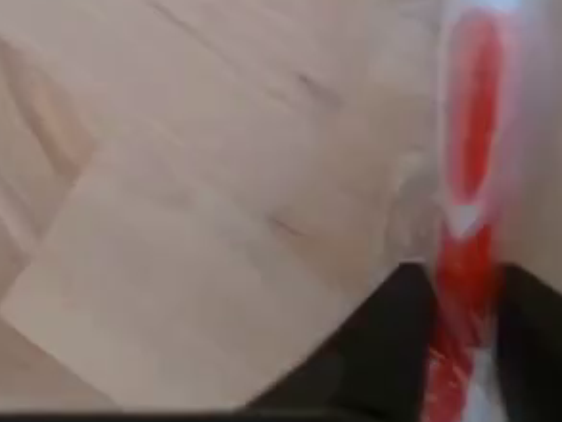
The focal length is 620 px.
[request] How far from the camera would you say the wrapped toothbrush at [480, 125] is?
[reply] Roughly 8.4cm.
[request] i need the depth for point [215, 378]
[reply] Roughly 10.7cm.
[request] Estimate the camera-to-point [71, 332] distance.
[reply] Roughly 11.3cm.
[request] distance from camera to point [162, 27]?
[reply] Roughly 9.9cm.
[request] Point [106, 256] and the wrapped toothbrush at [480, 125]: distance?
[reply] Roughly 6.4cm.
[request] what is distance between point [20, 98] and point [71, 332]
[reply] Roughly 3.9cm.
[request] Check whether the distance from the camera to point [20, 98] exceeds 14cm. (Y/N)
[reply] N.
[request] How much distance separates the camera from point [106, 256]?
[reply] Roughly 10.9cm.
